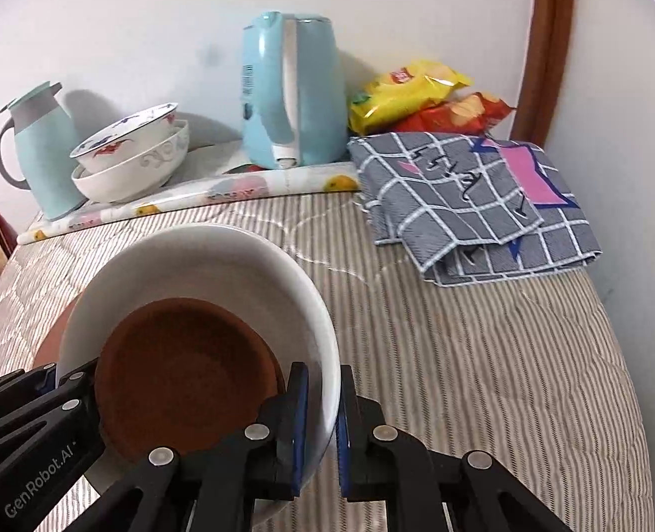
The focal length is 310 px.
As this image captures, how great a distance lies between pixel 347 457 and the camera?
0.222 feet

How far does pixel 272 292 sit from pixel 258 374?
0.115 feet

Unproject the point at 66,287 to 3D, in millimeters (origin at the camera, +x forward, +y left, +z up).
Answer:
(286, 330, -18)

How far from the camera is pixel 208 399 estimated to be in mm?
101

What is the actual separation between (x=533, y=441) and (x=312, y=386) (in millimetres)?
197

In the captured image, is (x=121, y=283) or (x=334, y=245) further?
(x=334, y=245)

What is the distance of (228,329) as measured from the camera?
0.110 meters

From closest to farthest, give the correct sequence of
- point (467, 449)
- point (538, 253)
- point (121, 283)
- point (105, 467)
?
1. point (105, 467)
2. point (121, 283)
3. point (467, 449)
4. point (538, 253)

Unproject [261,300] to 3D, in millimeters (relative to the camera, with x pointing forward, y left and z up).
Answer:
(129, 28, -14)

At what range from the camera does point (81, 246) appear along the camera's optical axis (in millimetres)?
332

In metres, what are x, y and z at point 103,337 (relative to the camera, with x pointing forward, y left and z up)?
(0.112, 0.104, -0.031)

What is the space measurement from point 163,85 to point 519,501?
1.939ft

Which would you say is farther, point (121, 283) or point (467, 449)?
point (467, 449)

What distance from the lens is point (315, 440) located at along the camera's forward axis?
0.286 feet

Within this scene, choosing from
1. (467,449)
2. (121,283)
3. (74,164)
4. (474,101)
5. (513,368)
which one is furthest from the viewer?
(74,164)

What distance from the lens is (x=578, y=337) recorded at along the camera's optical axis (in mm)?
224

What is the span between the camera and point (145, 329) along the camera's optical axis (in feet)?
0.338

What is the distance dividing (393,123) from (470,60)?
0.729 ft

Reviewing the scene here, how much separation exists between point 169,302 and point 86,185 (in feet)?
1.137

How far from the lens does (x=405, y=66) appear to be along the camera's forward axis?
0.382 meters

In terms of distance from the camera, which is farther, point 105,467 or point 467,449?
point 467,449

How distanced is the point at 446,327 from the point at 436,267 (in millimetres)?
57

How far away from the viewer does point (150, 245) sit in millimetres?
120
